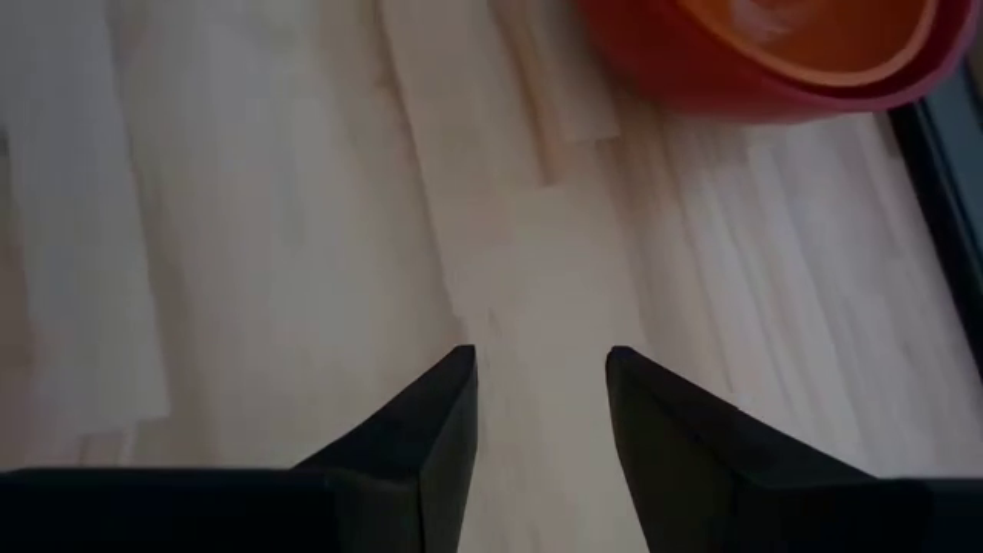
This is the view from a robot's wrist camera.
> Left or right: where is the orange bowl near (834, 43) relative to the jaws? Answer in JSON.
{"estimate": "right"}
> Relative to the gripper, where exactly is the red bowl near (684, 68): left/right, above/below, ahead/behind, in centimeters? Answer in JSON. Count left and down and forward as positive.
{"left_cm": -8.3, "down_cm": -6.6, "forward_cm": 17.0}
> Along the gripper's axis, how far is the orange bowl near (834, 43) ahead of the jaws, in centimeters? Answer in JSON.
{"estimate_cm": 22.3}
